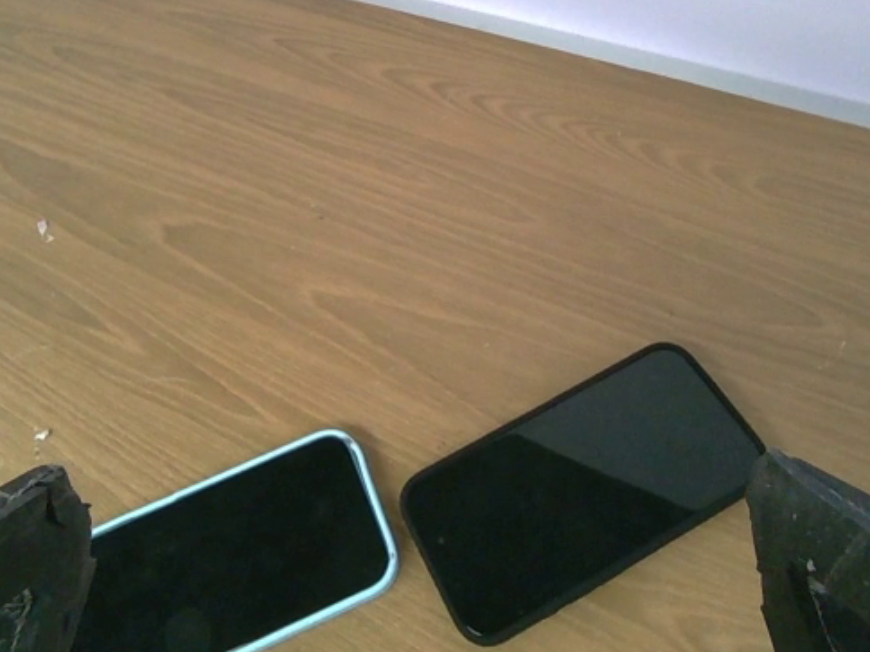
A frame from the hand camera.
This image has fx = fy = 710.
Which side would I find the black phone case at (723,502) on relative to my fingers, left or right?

Right.

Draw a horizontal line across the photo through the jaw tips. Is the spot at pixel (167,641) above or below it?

Below.

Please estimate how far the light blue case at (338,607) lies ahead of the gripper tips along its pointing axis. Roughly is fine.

12 cm.

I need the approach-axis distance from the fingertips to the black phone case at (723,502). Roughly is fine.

14 cm.

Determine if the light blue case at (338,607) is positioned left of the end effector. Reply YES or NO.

YES.

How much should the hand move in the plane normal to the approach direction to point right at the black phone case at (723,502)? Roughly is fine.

Right: 13 cm / down: 14 cm.

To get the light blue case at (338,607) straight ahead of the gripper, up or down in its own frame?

Down.

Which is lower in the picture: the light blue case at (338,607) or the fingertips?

The light blue case at (338,607).

